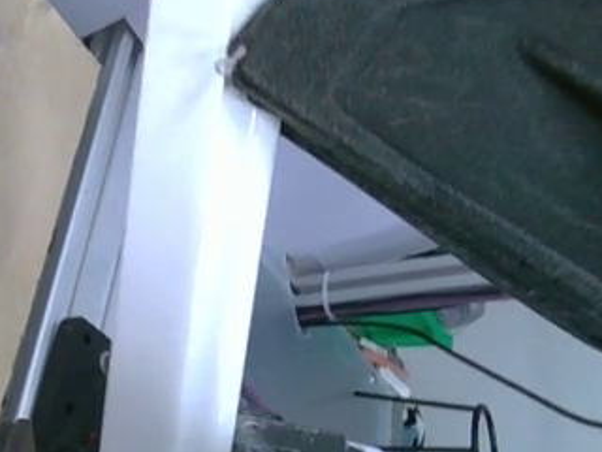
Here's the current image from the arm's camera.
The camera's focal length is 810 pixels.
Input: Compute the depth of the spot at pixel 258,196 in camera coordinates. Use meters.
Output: 0.116 meters
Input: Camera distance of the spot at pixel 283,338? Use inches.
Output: 26.8 inches
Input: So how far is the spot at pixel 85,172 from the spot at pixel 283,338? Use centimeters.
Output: 27.9 centimeters
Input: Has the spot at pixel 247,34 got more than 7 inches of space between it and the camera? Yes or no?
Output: no
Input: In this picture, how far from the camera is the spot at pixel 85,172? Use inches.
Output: 18.0 inches
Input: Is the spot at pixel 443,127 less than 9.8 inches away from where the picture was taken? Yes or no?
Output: yes
